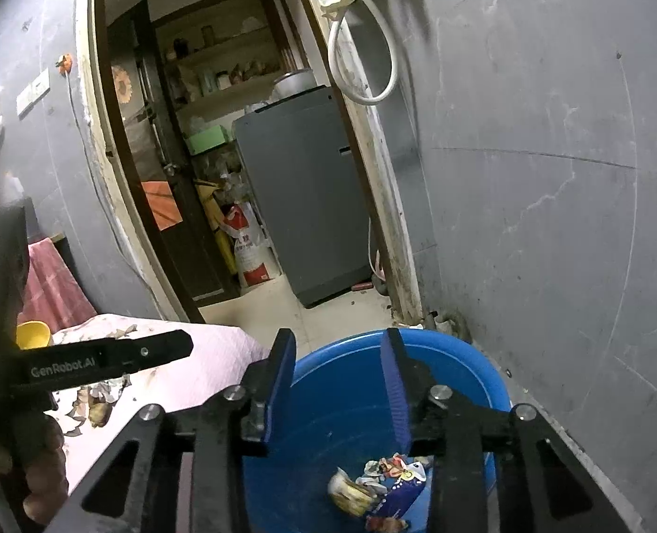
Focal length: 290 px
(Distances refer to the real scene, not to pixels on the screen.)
Could you work out the distance between the point at (220, 233) and the point at (347, 37)? Reply in plain English.
Taking depth into account, the point at (220, 233) and the point at (347, 37) are 1.27 m apart.
So which is further, the point at (309, 322) or the point at (242, 48)? Reply in plain English.
In terms of distance to the camera, between the point at (309, 322) and the point at (242, 48) the larger belongs to the point at (242, 48).
Compared with the point at (213, 217), is the point at (337, 185) closer to the camera? True or false?
true
Looking at this photo, what's the depth of the point at (143, 171)? Reply in plain English.
The range from the camera to the point at (143, 171) is 1.28 m.
Work out how far the point at (309, 322) is from the point at (143, 171). Reply in plain English.
A string stretched from the point at (309, 322) to the point at (143, 171) would measure 1.20 m.
distance from camera to the point at (347, 37)? Reply in plain English.
The point at (347, 37) appears at a camera distance of 0.58 m.
distance from camera to the point at (220, 233)? Reply in plain English.
The point at (220, 233) is at a depth of 1.58 m.
Please give distance of the point at (337, 185) from the point at (213, 217). Reply in plain English.
The distance separating the point at (337, 185) and the point at (213, 217) is roughly 0.82 m.
